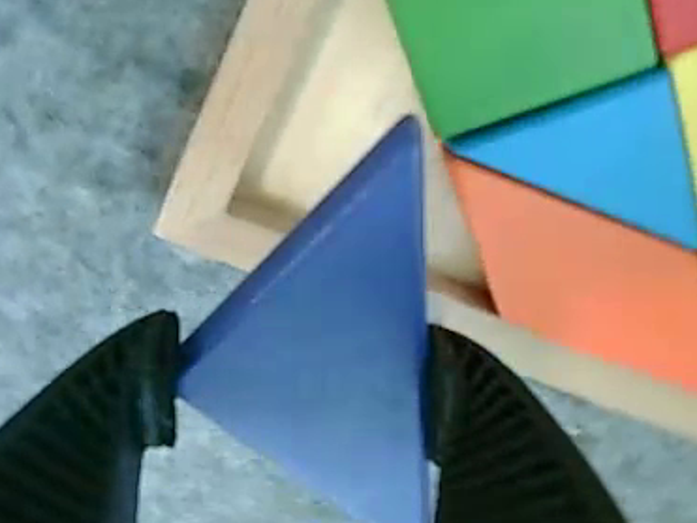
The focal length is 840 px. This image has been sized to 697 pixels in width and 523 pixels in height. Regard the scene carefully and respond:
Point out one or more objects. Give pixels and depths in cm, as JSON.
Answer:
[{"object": "blue triangle", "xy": [327, 322], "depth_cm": 11.2}, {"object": "tray", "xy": [280, 21], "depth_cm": 12.7}]

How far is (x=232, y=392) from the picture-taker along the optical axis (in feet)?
0.382

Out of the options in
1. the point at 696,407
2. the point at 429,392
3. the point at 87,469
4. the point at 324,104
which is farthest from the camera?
the point at 696,407

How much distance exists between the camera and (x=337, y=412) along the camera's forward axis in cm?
11.8

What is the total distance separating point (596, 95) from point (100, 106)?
80mm

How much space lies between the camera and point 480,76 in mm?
131

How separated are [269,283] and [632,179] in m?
0.068

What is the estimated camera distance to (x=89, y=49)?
0.432 ft

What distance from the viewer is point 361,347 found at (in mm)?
114

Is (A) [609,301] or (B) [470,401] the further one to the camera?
(A) [609,301]

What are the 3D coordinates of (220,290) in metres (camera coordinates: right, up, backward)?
(-0.024, -0.005, -0.158)

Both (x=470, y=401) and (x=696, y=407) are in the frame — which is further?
(x=696, y=407)

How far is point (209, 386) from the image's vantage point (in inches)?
4.57

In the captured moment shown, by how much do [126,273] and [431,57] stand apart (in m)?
0.068

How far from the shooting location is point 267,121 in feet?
0.458

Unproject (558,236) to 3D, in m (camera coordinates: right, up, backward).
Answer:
(0.036, 0.005, -0.149)

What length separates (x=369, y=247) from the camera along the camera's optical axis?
0.107 meters

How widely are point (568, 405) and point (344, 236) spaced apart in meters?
0.092
